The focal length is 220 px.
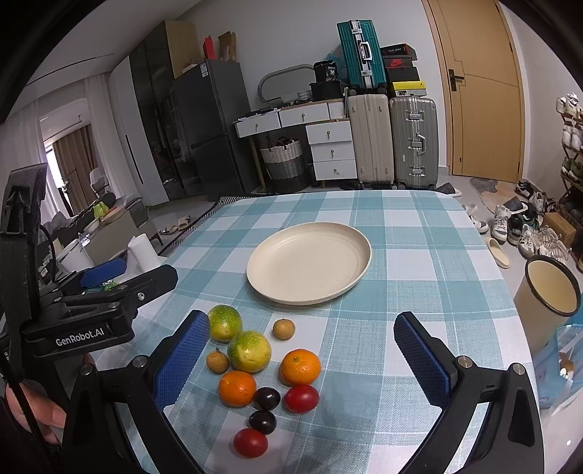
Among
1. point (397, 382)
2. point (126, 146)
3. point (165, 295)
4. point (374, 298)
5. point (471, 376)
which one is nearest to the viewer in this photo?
point (471, 376)

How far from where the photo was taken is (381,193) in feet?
1.80

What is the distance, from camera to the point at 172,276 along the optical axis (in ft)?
0.46

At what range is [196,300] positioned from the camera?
34.7 centimetres

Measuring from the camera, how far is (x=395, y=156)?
1.46 meters

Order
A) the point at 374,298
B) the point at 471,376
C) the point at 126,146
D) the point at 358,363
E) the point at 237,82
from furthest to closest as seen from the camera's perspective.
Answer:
the point at 126,146 > the point at 237,82 > the point at 374,298 > the point at 358,363 > the point at 471,376

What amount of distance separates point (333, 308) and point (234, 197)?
6.711 ft

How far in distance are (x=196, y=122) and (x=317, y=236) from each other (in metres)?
2.06

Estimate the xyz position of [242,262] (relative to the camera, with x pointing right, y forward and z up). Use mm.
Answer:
(-112, 413, -19)

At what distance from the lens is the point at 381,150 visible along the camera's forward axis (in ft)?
4.76

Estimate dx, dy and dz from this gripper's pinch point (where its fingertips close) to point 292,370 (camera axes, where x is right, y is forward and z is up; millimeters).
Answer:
(-11, 65, -77)

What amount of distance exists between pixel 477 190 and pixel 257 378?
80.34 inches

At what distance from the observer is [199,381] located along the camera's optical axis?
22.2cm

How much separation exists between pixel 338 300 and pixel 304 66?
210.5 centimetres

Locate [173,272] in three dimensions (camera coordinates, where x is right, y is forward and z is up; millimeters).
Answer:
(-92, 141, -14)

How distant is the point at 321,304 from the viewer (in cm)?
29.6

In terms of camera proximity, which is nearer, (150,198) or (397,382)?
(397,382)

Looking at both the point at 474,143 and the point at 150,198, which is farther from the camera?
the point at 150,198

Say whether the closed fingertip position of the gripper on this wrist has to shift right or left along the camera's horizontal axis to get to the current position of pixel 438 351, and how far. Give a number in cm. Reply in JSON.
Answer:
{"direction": "right", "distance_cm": 5.3}

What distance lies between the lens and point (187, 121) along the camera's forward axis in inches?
67.92

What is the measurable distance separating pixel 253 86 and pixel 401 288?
2385mm

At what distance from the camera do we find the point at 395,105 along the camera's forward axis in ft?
3.99

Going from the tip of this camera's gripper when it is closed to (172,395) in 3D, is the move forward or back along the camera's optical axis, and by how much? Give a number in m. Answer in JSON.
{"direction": "back", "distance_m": 0.067}

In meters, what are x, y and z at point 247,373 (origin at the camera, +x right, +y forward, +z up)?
(-0.058, 0.207, -0.127)

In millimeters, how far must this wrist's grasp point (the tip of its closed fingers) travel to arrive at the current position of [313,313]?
163

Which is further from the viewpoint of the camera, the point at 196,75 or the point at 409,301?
the point at 196,75

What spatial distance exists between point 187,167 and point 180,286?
235.8 centimetres
